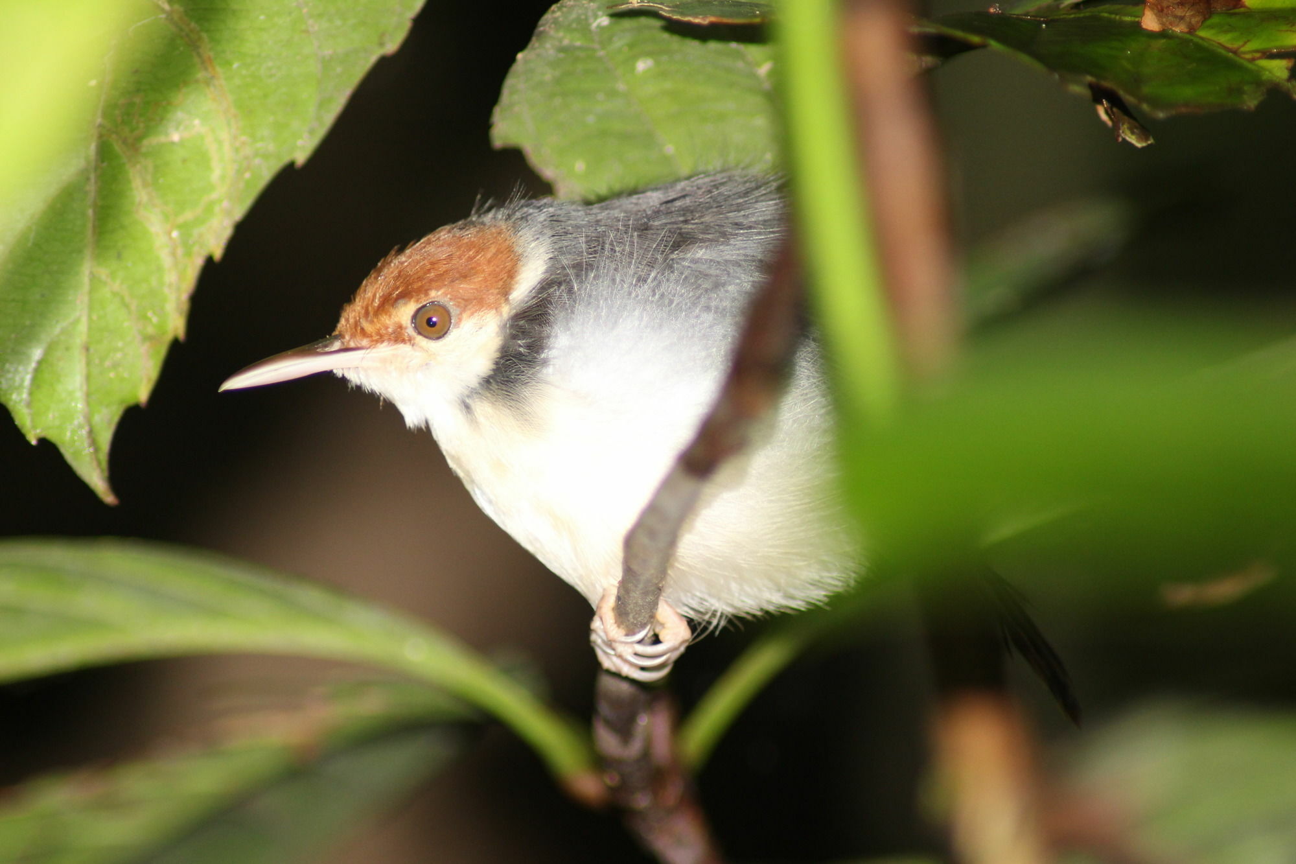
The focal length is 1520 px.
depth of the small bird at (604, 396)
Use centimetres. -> about 15cm
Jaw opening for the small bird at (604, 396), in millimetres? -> about 44mm
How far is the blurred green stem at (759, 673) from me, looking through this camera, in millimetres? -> about 154mm
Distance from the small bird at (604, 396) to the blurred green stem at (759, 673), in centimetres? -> about 3cm
